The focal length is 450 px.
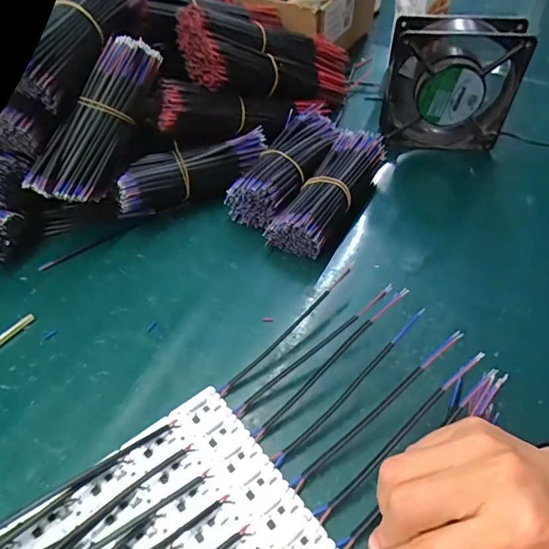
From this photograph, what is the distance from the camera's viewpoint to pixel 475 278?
0.383m

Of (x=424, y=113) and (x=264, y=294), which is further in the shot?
(x=424, y=113)

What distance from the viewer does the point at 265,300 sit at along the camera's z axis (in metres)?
0.366

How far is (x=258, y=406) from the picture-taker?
0.308m

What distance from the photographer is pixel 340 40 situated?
0.614 meters

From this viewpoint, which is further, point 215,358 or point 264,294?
point 264,294

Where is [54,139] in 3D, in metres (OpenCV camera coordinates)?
(-0.178, -0.109, 0.367)

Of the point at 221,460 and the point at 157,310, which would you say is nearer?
the point at 221,460

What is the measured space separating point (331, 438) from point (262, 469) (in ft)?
0.164

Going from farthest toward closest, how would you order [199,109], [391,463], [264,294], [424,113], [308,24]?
1. [308,24]
2. [424,113]
3. [199,109]
4. [264,294]
5. [391,463]

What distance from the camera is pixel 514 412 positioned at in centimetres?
30.0

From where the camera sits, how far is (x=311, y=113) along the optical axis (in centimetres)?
48.9

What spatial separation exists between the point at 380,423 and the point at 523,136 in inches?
14.17

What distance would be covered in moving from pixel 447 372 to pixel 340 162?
0.219m

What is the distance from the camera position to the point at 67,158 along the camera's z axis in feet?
1.197

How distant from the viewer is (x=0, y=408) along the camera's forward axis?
0.307 m

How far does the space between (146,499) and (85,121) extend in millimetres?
287

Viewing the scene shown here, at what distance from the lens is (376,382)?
318 mm

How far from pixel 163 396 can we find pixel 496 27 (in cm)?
42.1

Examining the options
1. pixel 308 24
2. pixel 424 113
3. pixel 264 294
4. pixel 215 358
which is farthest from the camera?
pixel 308 24

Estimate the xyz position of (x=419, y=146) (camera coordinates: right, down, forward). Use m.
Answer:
(0.158, -0.140, 0.493)

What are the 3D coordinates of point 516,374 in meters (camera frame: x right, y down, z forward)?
(0.168, 0.070, 0.316)

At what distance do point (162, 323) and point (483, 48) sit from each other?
0.379 meters
